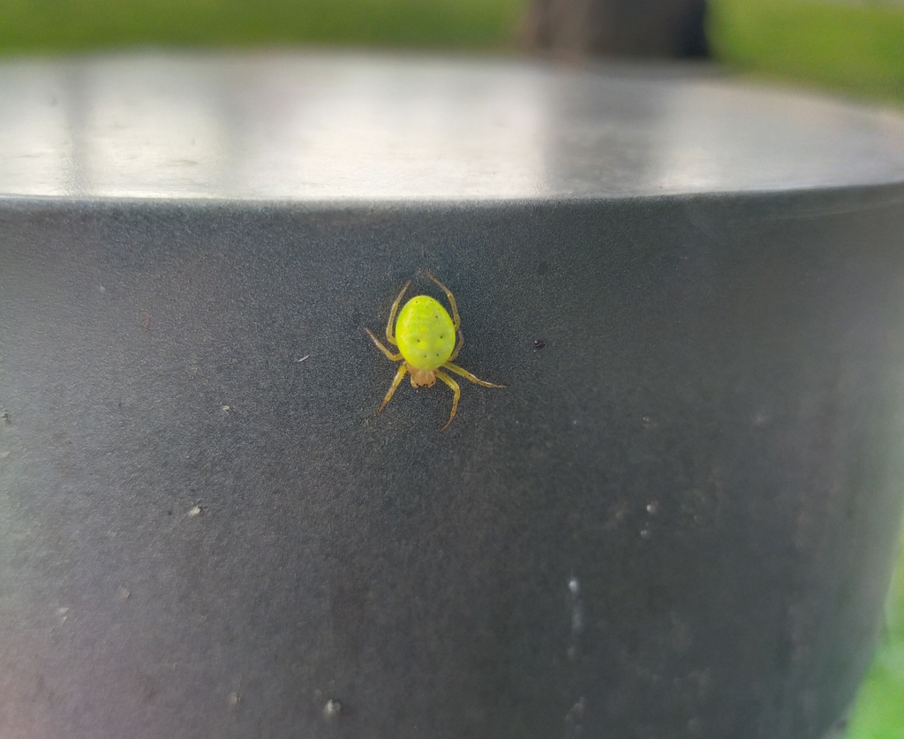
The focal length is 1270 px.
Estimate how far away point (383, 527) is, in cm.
10.1
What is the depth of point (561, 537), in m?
0.104
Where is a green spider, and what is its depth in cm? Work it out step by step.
Position in the image: (425, 344)
Opposite edges: (408, 282), (448, 426)
Apparent size = sqrt((448 - 408)^2 + (426 - 282)^2) = 149 px
Actual size ≈ 1.2 cm
Depth = focal length * actual size / apparent size = 1270 * 1.2 / 149 = 10.2 cm
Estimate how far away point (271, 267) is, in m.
0.095
